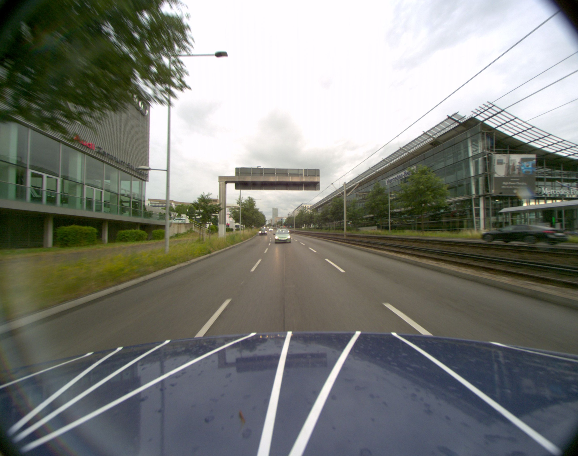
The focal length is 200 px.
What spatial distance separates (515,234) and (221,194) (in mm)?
25596

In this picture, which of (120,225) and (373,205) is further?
(373,205)

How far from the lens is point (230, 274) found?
777 cm

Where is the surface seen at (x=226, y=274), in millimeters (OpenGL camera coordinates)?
(-2447, -1695, -7762)

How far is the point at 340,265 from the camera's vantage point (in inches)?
337

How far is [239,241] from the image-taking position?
23.3 m

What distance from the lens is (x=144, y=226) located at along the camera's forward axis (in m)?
30.8

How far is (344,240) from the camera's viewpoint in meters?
24.1

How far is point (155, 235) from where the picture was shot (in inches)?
989

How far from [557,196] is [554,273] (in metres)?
53.3

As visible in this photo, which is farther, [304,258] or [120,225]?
[120,225]

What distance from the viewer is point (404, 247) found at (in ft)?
47.7

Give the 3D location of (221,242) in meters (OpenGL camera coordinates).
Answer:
(-5.63, -0.97, -16.68)

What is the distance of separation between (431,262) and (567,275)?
11.6 feet

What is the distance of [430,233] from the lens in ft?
101

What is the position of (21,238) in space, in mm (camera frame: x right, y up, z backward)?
(-20064, -644, -15181)

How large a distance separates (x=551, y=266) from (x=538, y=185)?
166ft

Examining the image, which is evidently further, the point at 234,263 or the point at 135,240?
the point at 135,240

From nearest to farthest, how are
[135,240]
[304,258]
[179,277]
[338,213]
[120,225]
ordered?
1. [179,277]
2. [304,258]
3. [135,240]
4. [120,225]
5. [338,213]

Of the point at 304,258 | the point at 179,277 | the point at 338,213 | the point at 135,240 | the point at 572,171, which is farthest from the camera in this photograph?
the point at 338,213

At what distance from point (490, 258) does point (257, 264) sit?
33.5ft

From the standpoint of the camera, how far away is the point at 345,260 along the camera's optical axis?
9.60 meters

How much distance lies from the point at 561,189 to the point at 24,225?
245 feet
